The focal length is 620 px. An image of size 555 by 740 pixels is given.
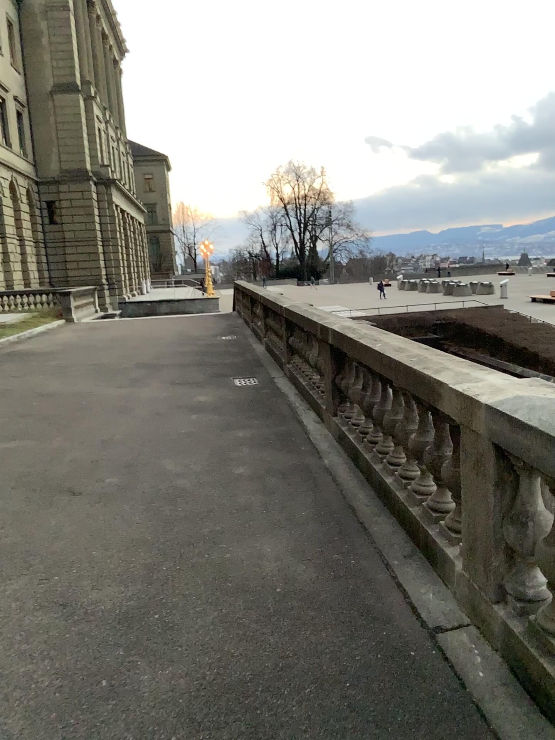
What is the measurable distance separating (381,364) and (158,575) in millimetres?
1825

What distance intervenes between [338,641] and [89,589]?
1.34 meters

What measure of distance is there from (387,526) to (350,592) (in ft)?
2.65

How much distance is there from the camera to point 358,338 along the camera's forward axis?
4410 millimetres

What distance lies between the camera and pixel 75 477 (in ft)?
15.9

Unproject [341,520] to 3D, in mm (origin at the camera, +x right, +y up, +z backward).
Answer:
(415, -1015, -3943)

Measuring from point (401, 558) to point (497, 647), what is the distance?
3.16ft

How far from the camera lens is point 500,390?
2564mm

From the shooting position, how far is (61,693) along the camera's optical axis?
95.0 inches

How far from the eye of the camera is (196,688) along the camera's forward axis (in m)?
2.43

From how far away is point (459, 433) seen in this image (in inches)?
108

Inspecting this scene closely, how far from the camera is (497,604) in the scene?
256 centimetres

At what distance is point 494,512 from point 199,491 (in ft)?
8.20

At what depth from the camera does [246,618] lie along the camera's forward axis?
290 cm

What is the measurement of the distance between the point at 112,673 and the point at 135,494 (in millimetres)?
2017

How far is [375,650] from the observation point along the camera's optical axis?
2623mm

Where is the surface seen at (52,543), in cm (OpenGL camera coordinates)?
(-136, -110, -373)

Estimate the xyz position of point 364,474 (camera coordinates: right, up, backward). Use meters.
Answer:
(0.67, -0.85, -4.68)
